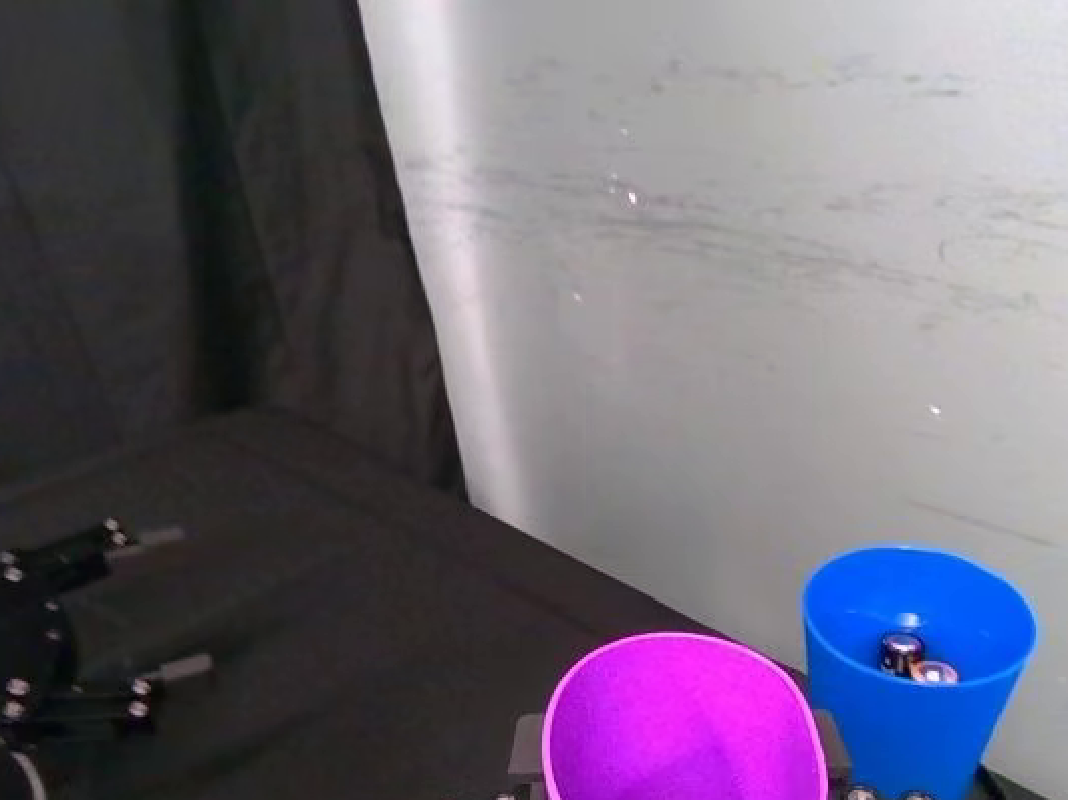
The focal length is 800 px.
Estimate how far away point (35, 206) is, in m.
0.667
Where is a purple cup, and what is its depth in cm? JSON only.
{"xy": [684, 756], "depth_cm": 17.0}
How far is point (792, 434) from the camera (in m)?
0.754
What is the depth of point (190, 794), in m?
0.397
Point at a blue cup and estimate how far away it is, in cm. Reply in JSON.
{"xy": [911, 734], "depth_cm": 20.9}
